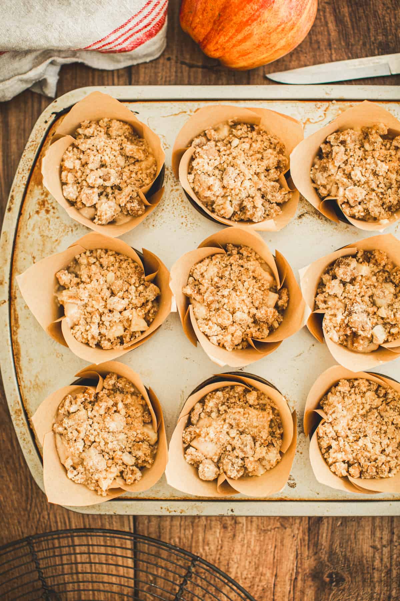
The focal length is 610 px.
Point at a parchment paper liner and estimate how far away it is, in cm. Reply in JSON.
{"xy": [54, 314], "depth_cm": 37.9}
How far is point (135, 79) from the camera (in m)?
0.426
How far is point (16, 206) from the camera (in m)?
0.407
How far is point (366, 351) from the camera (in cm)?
37.7
